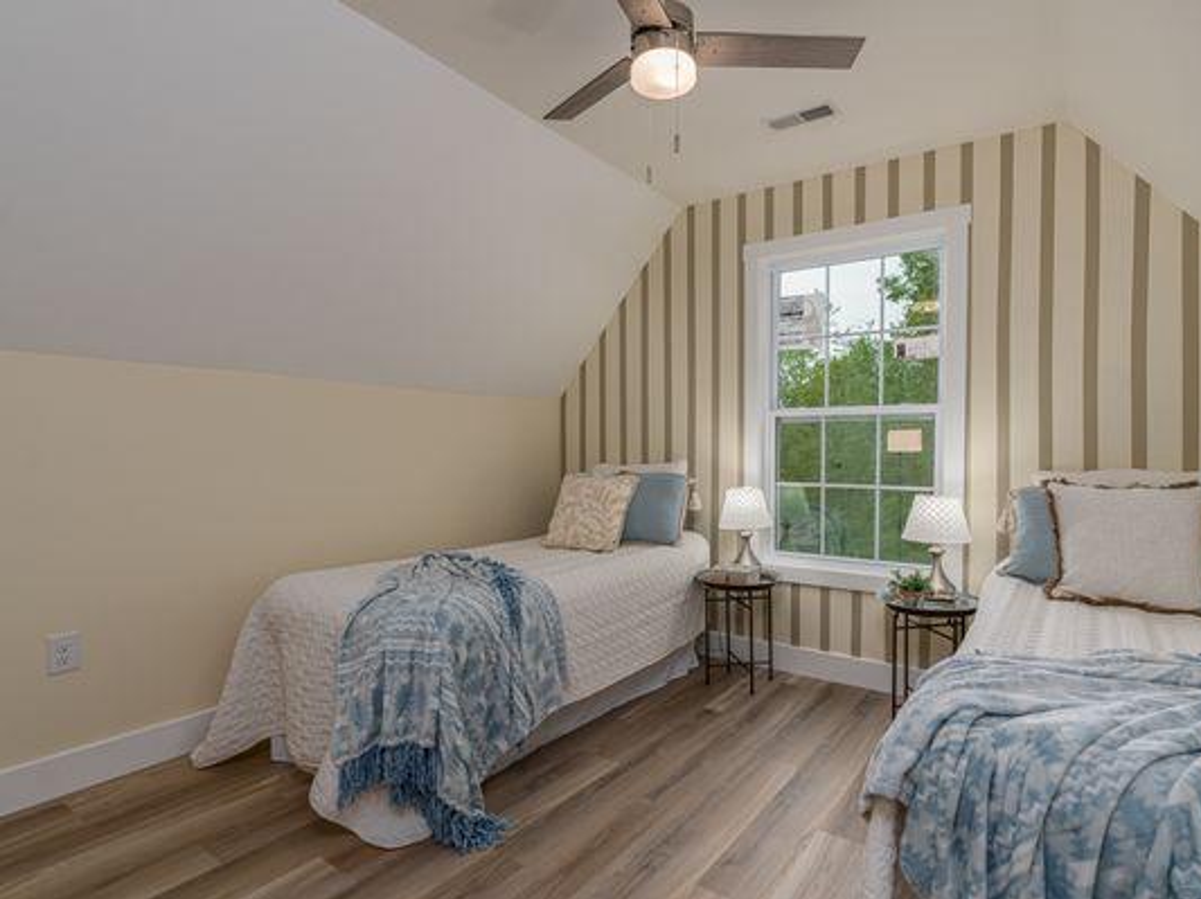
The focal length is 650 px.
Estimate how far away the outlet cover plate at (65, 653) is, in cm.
226.9
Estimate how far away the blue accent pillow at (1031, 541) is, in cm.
250.8
